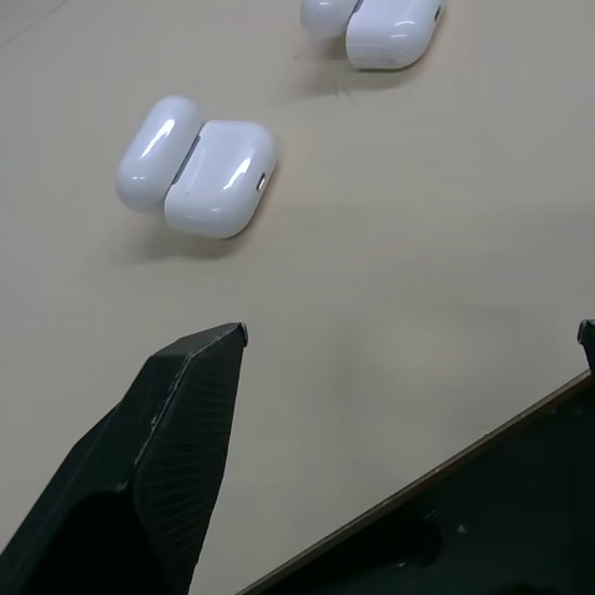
* **the earbud located at 207,171 - width (cm):** 5
